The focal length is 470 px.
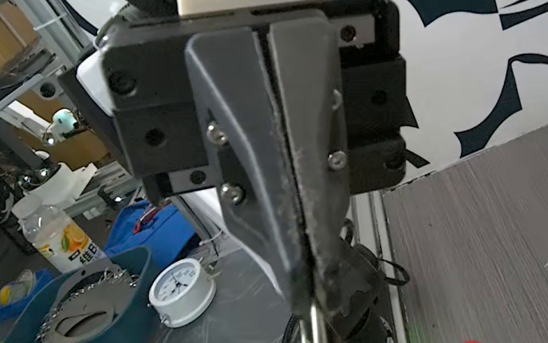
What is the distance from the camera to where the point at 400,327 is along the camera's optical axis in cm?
52.7

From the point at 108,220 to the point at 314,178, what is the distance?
3.821ft

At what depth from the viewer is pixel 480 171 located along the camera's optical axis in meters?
0.631

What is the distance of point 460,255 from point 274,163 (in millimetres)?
501

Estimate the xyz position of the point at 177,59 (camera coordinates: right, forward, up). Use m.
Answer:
(-0.028, 0.151, 0.032)

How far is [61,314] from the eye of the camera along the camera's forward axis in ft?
2.766

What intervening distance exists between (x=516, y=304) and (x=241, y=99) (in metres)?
0.455

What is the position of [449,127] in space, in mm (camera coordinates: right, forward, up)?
(287, 724, 67)

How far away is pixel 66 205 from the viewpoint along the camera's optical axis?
126.2cm

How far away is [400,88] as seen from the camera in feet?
0.565

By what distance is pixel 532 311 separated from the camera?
0.451 metres

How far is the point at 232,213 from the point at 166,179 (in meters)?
0.039

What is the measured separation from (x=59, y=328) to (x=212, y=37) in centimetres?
79.1

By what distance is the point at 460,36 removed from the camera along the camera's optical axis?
643mm

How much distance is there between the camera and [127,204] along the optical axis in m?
1.183

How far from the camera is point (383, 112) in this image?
175 millimetres

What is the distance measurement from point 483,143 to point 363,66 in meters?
0.649

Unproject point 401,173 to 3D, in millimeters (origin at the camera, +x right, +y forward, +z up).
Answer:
(51, 180, -1)
